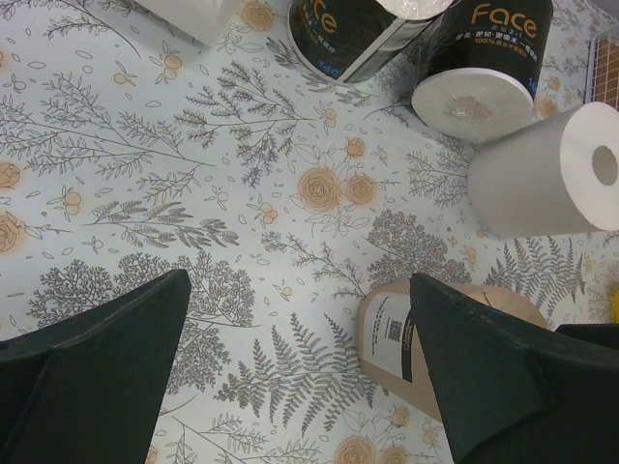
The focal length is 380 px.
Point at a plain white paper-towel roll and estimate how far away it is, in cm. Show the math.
Location: (545, 179)
Edge pixels: (541, 122), (548, 234)
Span in pixels = √((548 − 541)² + (234 − 122)²) = 112 px
True span ≈ 10.2 cm
Depth = focal length × true span / span in pixels = 380 × 10.2 / 112 = 34.6 cm
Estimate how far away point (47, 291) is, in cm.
25.9
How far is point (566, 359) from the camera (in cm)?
6.4
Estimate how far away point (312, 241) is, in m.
0.330
